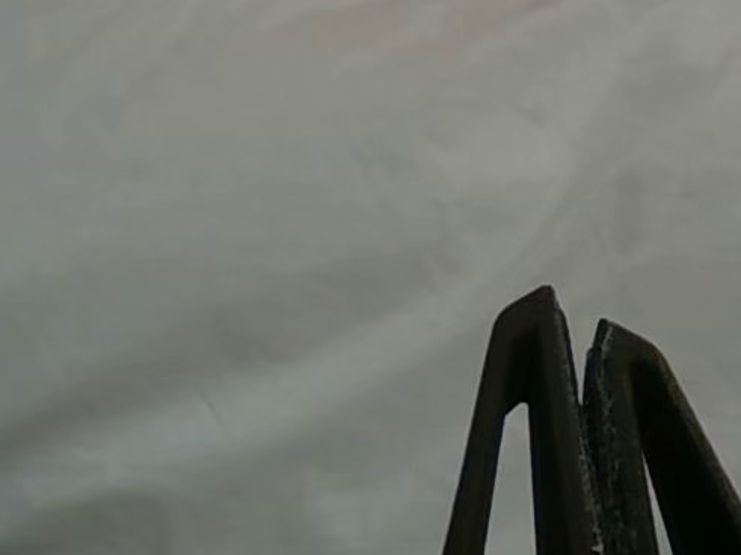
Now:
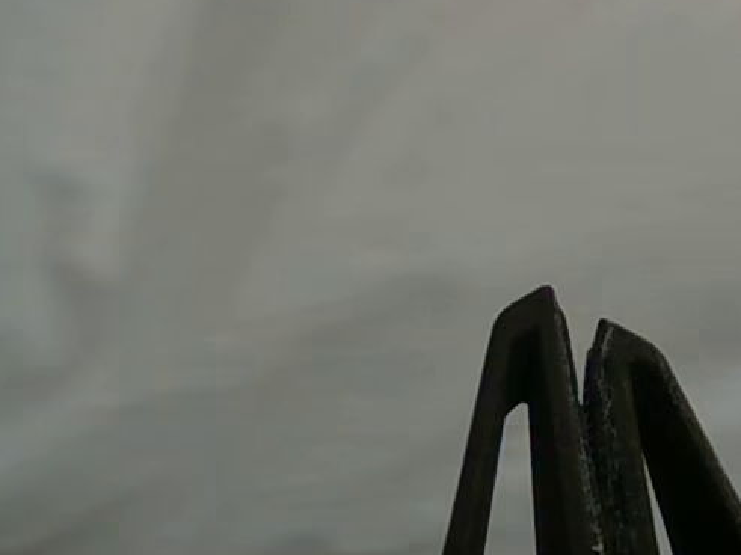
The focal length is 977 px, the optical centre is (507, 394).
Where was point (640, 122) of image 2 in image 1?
[157, 133]
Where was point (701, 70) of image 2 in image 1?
[231, 79]
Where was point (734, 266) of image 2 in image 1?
[239, 277]
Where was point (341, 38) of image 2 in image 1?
out of view
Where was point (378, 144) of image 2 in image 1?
out of view
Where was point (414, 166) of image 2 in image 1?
out of view
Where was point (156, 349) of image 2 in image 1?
out of view
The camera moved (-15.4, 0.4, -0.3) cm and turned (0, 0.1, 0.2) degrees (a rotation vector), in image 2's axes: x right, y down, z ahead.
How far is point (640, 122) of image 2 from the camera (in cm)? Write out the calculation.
In image 1: (157, 133)
Lens distortion: small
Without the rotation = (157, 133) rotated by (0, -0.1, -0.2) degrees = (154, 134)
Parallax in x = 154 - 640 = -486 px
Pixels from centre = 154 - 507 = -353 px
Depth = (focal length · move right - pixels from centre · move ahead) / parallax = (977 · (-15.4) - (-353) · (-0.3)) / (-486) = (-15045.8 - 105.9) / (-486) = -15151.7 / (-486) = 31.2 cm
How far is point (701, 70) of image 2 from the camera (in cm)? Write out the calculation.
In image 1: (231, 79)
Lens distortion: small
Without the rotation = (231, 79) rotated by (0, -0.1, -0.2) degrees = (228, 80)
Parallax in x = 228 - 701 = -473 px
Pixels from centre = 228 - 507 = -279 px
Depth = (focal length · move right - pixels from centre · move ahead) / parallax = (977 · (-15.4) - (-279) · (-0.3)) / (-473) = (-15045.8 - 83.7) / (-473) = -15129.5 / (-473) = 32.0 cm
